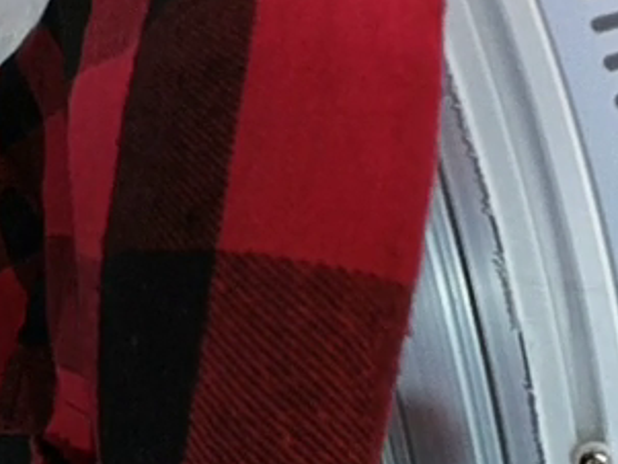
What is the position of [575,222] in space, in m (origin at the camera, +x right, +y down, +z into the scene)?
(0.073, -0.004, 0.182)

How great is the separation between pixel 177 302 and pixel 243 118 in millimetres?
21

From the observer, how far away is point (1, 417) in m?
0.238

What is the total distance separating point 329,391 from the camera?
0.068 m

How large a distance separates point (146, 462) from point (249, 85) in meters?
0.044

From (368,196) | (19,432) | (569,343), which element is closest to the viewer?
(368,196)

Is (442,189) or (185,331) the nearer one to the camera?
(185,331)

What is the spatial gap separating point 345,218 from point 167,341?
24 mm

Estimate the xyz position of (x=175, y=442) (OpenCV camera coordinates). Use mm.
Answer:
(-14, 23, 72)

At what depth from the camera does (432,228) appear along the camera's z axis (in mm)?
199

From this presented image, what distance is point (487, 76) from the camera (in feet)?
0.621

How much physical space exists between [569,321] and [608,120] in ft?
0.183

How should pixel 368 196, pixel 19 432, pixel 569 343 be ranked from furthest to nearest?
pixel 19 432 → pixel 569 343 → pixel 368 196

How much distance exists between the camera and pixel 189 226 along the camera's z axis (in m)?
0.073

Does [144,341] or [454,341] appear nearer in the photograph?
[144,341]

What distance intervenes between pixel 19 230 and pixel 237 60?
0.192m

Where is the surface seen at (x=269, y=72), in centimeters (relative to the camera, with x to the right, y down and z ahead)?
(-0.4, -1.6, 6.8)

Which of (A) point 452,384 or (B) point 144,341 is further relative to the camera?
(A) point 452,384

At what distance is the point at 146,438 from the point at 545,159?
0.144m

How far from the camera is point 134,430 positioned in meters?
0.078

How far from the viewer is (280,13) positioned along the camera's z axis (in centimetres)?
6.8

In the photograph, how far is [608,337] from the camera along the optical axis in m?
0.180

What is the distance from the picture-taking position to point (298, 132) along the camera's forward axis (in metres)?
0.068
